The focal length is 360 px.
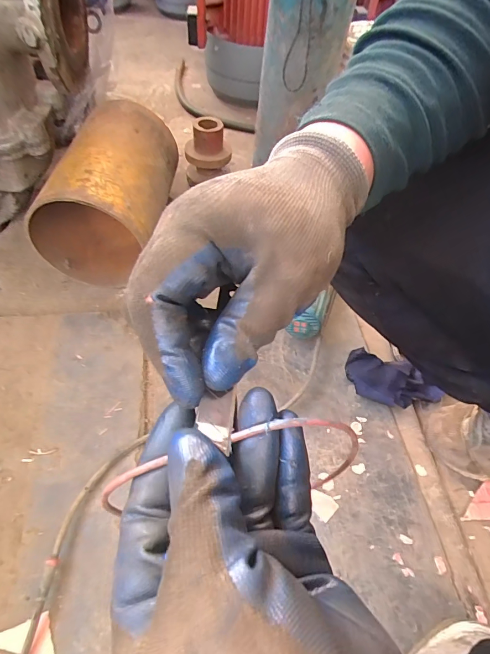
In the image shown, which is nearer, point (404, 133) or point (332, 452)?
point (404, 133)

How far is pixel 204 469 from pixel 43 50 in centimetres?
60.3

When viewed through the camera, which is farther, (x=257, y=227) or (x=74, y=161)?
(x=74, y=161)

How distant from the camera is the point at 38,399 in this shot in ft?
1.913

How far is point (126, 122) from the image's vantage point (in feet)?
2.346

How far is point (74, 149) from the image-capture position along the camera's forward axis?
25.29 inches

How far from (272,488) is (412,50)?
0.934ft

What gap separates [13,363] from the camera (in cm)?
61.5

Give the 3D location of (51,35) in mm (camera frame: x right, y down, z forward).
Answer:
(-255, -385, 472)

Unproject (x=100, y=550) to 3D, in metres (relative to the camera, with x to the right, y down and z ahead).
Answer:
(-0.191, 0.295, 0.472)

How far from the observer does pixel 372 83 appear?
22.5 cm

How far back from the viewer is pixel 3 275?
0.740 m

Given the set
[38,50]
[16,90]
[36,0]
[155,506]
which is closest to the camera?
[155,506]

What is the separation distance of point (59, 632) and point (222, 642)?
476 mm

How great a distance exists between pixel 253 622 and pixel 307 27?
784 millimetres

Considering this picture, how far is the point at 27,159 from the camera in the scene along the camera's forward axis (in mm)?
621

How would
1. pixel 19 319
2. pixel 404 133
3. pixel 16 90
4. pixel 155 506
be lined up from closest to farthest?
pixel 155 506 < pixel 404 133 < pixel 16 90 < pixel 19 319

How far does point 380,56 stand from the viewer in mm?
243

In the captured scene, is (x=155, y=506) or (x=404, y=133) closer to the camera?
(x=155, y=506)

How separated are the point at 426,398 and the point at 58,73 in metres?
0.771

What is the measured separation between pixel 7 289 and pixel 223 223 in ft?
2.388

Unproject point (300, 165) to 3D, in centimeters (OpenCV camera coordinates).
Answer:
(2.9, -8.6, 19.0)

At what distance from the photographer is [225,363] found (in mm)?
170
